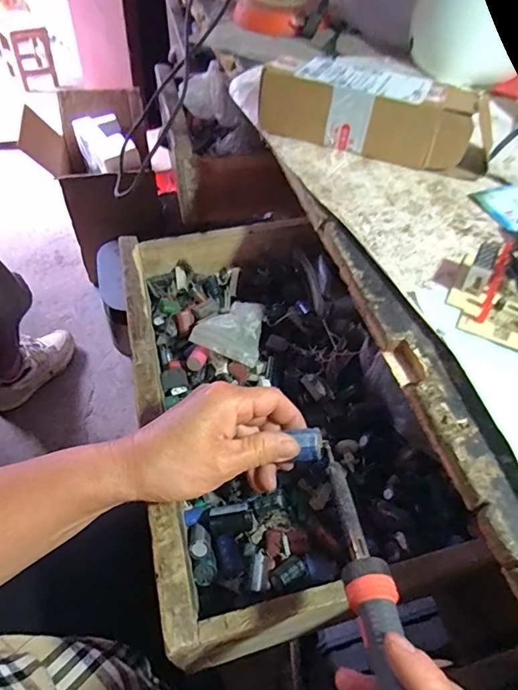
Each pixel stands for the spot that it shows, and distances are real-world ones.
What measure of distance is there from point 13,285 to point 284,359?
845 mm

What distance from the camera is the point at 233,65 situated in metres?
0.644

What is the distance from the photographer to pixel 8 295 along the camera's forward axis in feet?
3.385

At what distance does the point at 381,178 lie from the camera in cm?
44.7

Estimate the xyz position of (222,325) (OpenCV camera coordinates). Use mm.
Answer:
(-35, -18, 444)

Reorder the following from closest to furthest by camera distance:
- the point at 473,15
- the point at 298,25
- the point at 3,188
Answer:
the point at 473,15, the point at 298,25, the point at 3,188

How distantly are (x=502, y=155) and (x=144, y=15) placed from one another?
1.197m

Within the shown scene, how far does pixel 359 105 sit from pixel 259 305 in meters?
0.217

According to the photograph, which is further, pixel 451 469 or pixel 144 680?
pixel 144 680

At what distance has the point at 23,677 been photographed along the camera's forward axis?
0.315 meters

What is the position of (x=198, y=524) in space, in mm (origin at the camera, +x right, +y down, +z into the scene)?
(-49, 145, 371)

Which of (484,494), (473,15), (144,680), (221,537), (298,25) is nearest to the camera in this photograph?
(484,494)

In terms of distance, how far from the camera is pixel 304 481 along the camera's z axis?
395mm

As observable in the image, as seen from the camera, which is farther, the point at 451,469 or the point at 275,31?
the point at 275,31

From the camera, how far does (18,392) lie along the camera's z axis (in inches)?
46.11

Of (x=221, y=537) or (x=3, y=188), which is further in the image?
(x=3, y=188)

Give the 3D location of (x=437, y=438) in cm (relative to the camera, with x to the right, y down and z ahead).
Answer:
(10.9, 5.7, 28.0)

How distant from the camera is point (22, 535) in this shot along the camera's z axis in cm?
27.9

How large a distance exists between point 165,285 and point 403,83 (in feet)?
1.062

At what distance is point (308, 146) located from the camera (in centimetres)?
48.1

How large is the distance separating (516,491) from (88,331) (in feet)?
4.221

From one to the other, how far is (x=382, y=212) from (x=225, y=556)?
1.041 ft

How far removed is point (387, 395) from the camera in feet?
1.389
